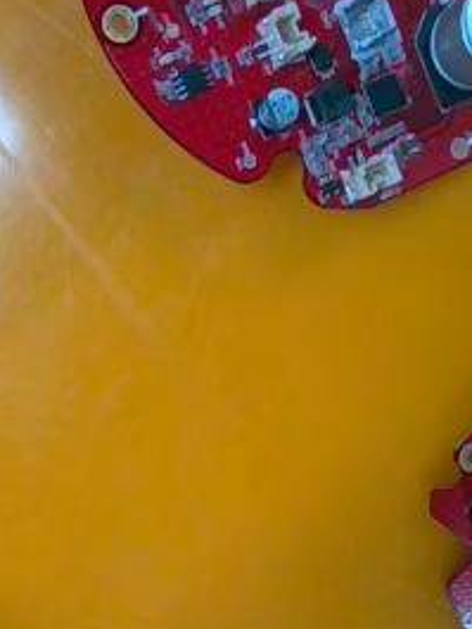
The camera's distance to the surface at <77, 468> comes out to 7.3 in.
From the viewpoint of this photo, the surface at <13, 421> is 7.3 in away.
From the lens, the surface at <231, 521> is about 7.4 in away.
